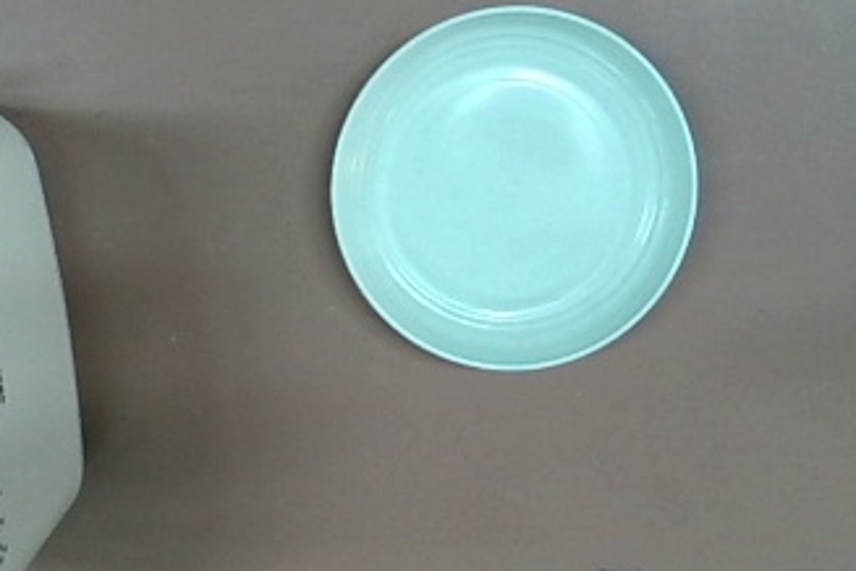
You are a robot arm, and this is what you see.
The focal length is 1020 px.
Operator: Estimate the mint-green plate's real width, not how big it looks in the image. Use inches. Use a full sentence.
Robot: The mint-green plate has a width of 8 inches.
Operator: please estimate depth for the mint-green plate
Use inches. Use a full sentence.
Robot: In camera coordinates, the mint-green plate has a depth of 22 inches.
